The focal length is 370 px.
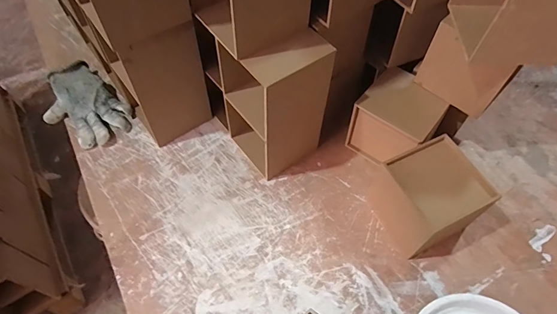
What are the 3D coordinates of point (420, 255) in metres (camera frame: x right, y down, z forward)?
(0.207, 0.143, 0.534)

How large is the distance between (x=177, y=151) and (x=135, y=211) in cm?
12.1

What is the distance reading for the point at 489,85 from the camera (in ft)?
1.587

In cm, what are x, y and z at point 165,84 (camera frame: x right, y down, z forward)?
(-16.7, -10.7, 54.2)

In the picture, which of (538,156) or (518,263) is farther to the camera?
(538,156)

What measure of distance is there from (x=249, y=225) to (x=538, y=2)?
44.1 centimetres

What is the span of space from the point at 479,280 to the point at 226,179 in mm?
401

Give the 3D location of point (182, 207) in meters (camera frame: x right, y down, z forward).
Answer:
(-0.150, 0.079, 0.572)

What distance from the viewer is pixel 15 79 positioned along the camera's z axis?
170.5cm

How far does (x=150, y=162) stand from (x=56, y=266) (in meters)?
0.783

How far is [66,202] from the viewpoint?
1.304 meters

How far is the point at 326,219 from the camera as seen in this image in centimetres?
56.5

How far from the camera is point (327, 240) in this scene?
546mm

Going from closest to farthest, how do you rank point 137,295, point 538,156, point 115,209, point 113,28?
point 113,28 < point 137,295 < point 115,209 < point 538,156

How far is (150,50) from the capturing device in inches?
18.83

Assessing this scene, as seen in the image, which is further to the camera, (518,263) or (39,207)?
(39,207)

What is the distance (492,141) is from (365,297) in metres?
0.363

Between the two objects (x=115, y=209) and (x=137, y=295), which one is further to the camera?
(x=115, y=209)

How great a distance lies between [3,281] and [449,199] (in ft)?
3.226

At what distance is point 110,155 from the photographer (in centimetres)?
63.0

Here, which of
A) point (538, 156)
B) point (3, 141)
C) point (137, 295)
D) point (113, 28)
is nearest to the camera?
point (113, 28)

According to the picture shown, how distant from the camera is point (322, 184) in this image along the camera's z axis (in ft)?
1.962

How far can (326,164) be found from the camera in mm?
621
